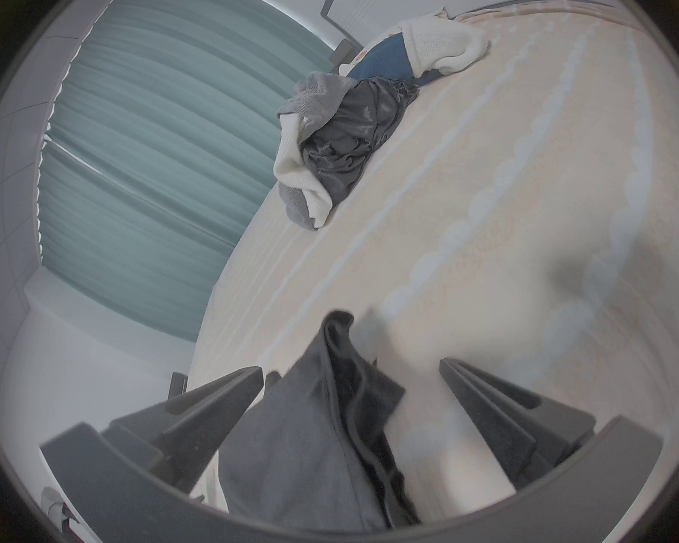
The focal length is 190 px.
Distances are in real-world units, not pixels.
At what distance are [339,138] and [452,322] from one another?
0.787ft

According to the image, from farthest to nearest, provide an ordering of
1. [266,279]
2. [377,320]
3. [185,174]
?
1. [185,174]
2. [266,279]
3. [377,320]

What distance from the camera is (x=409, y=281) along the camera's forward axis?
0.119 meters

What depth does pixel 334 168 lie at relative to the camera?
219mm

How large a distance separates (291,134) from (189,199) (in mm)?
1558

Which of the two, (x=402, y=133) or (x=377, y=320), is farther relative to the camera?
(x=402, y=133)

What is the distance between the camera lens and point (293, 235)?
0.332 meters

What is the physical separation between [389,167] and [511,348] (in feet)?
0.657

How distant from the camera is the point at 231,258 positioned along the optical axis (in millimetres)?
1127

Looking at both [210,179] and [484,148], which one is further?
[210,179]

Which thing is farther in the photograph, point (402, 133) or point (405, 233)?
point (402, 133)

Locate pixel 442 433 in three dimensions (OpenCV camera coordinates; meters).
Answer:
(0.047, 0.075, 0.066)

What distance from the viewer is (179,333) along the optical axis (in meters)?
1.931

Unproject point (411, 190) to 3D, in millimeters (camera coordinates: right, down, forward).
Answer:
(61, -69, 152)

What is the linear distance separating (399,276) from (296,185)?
182 mm

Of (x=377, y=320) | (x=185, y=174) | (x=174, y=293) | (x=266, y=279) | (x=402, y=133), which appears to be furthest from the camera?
(x=174, y=293)

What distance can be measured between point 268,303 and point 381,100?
35.5 cm

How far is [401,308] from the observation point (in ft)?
0.378

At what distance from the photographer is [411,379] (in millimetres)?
91

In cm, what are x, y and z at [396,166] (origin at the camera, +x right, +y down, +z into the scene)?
(6.0, -11.2, 18.6)

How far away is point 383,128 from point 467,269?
9.47 inches

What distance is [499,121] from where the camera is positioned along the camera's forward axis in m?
0.101

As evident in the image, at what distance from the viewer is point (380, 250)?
0.498ft
